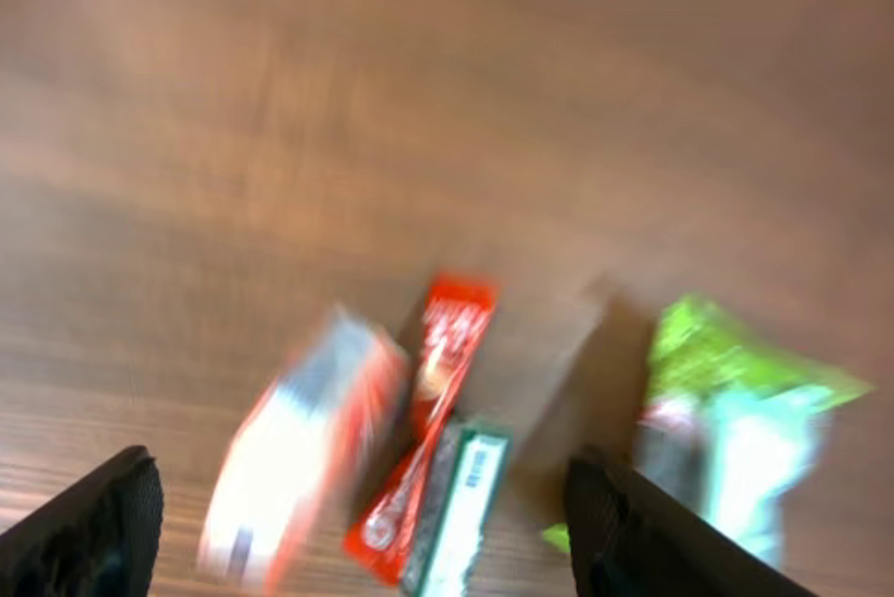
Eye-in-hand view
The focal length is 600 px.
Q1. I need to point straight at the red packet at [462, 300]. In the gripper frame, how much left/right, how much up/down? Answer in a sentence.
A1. To center the red packet at [462, 300] on the tool axis, the gripper moves 4.8 cm right and 7.5 cm down.

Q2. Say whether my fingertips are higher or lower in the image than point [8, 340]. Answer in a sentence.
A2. The fingertips are lower in the image.

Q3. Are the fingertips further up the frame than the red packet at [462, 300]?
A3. No.

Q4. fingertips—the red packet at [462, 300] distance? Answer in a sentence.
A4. The red packet at [462, 300] lies roughly 21.1 cm from the fingertips.

